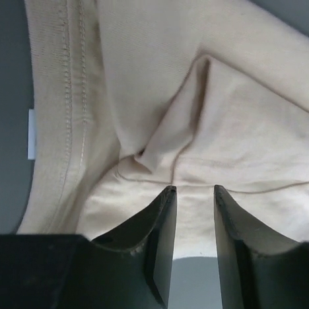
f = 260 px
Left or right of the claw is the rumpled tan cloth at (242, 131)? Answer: right
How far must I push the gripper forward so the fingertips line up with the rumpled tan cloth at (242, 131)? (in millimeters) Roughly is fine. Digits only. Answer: 38
